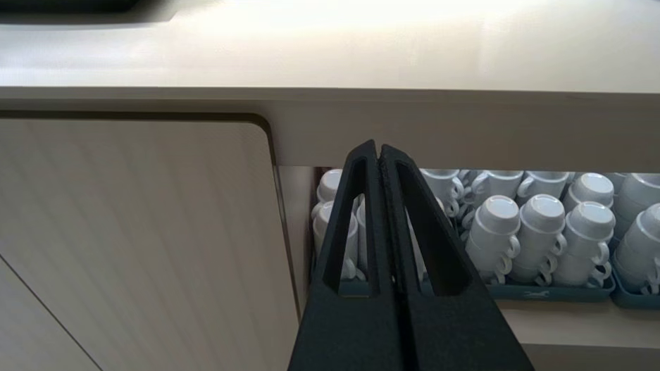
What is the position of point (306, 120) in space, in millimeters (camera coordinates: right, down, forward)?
(-24, -65, 462)

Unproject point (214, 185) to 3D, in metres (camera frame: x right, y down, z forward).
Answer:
(-0.129, -0.001, 0.520)

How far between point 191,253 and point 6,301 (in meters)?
0.383

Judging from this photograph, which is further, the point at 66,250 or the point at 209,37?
the point at 66,250

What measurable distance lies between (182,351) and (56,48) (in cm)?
55.4

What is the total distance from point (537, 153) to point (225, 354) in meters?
0.635

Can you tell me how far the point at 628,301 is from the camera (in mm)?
792

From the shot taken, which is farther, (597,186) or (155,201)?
(597,186)

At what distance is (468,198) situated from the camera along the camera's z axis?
0.808 m

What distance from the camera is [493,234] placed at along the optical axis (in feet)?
2.461

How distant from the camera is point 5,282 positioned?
711mm

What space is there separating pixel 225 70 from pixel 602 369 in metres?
0.824

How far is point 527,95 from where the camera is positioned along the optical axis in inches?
16.29

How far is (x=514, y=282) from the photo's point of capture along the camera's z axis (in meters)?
0.827

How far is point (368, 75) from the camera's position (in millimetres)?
440

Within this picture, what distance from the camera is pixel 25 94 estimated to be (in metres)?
0.454

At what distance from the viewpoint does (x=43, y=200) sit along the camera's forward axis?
55.9 cm

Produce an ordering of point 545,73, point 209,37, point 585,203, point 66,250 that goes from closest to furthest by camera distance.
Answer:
point 545,73, point 209,37, point 66,250, point 585,203

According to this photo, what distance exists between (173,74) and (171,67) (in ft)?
0.039

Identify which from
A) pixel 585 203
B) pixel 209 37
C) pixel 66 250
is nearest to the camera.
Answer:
pixel 209 37

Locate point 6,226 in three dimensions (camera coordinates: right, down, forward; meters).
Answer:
(-0.420, 0.053, 0.604)

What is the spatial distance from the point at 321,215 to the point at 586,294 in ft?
1.607

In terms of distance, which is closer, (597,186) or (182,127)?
(182,127)
